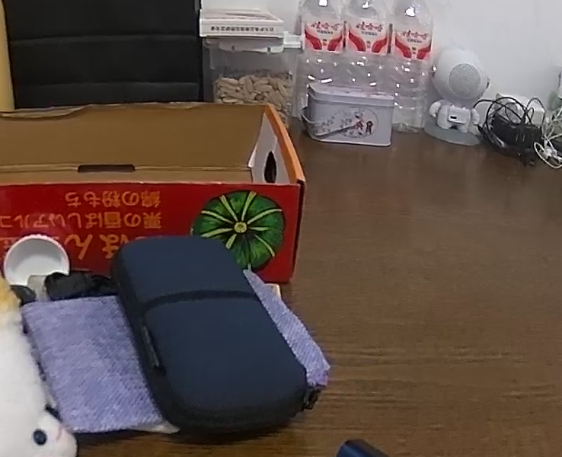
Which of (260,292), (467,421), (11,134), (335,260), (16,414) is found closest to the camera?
(16,414)

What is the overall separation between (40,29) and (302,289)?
20.37 inches

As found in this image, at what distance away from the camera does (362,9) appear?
0.751 metres

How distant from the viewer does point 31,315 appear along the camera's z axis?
273mm

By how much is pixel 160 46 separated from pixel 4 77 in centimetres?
19.3

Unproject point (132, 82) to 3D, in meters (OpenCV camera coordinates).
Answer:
(-0.181, -0.189, 0.687)

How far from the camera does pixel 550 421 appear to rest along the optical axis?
27.6 cm

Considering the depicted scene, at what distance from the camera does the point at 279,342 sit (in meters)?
0.266

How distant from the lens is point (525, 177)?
681mm

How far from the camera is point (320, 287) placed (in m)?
0.380

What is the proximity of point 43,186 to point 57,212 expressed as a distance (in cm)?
2.0

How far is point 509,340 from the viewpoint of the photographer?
343mm

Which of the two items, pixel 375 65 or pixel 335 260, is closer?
pixel 335 260

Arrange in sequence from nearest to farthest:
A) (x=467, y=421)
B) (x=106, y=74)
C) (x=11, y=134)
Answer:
1. (x=467, y=421)
2. (x=11, y=134)
3. (x=106, y=74)

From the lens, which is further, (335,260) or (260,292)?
(335,260)

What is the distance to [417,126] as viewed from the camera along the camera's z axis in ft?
2.688

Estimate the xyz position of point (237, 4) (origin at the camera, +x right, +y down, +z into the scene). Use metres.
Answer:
(-0.048, -0.322, 0.767)

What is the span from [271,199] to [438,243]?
182mm

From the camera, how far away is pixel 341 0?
75.5 centimetres

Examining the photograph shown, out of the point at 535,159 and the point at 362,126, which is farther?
the point at 535,159

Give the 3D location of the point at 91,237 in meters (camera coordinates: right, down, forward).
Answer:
(-0.121, 0.004, 0.348)

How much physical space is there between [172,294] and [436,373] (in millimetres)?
154

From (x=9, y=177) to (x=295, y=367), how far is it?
1.354ft
